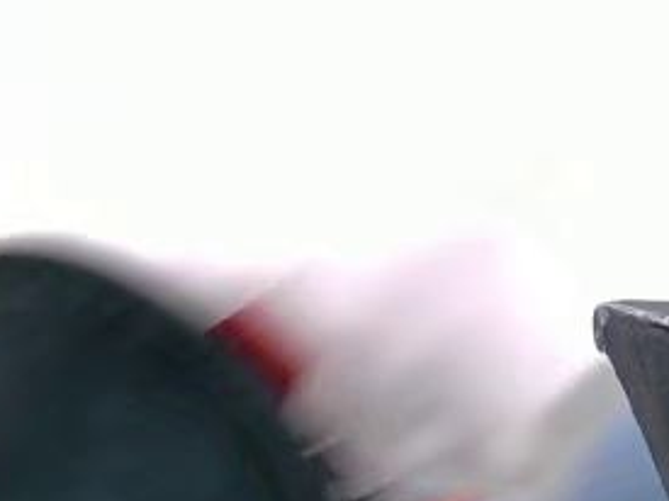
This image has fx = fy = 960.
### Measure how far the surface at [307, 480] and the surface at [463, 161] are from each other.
10.4 cm

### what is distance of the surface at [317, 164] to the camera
26.1 cm

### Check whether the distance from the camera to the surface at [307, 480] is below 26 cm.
Yes

